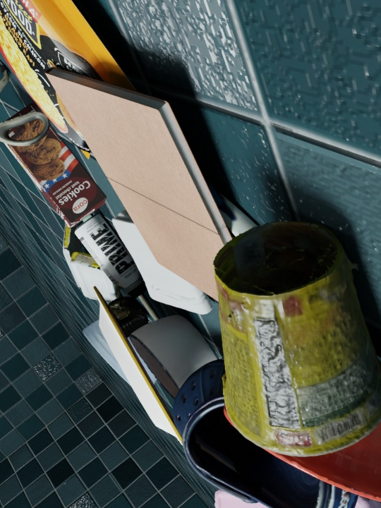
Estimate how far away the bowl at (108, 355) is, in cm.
106.5
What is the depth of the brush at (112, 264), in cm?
91.1
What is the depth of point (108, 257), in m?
0.800
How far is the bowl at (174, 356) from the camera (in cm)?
80.4
